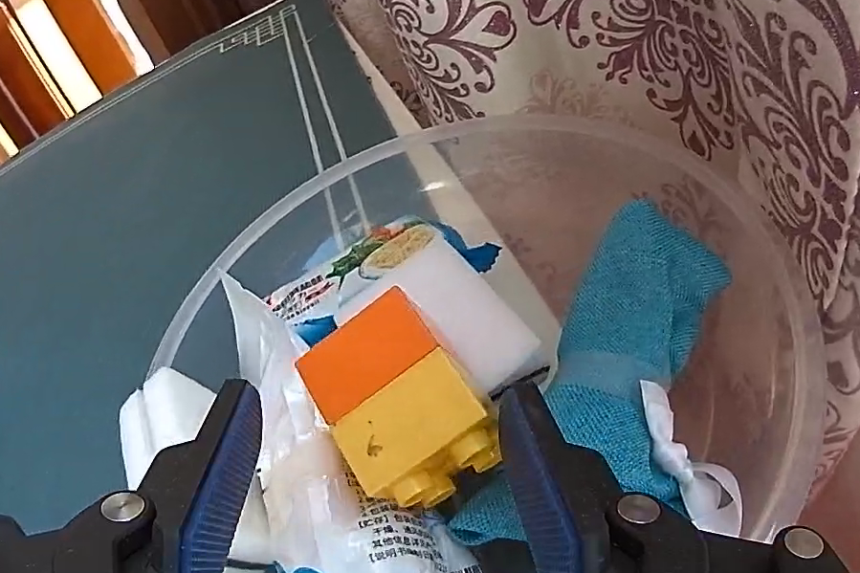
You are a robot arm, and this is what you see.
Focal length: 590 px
1. Which direction on screen, down or up, brings the teal cloth at (x=649, y=284) to the orange-and-yellow block at (x=409, y=422)?
down
2. With the teal cloth at (x=649, y=284) as the goal, is the required motion of the orange-and-yellow block at (x=409, y=422) to the left or to the right in the image?
right
3. Is the teal cloth at (x=649, y=284) to the right of the white sponge block at (x=489, y=341) or to the left of it, in the image?
right
